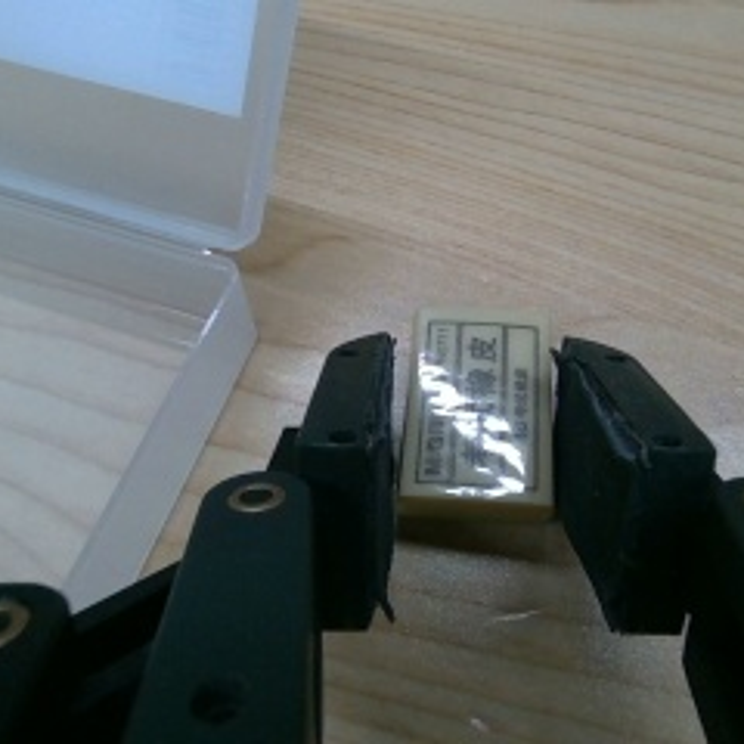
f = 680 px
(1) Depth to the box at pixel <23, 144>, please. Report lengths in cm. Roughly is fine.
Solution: Approximately 11 cm.
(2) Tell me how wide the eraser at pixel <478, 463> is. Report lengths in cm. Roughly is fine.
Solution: It's about 2 cm across.
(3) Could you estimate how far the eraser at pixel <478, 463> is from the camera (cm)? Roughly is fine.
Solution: About 9 cm from the camera.
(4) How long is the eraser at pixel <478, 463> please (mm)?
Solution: 31 mm, roughly.
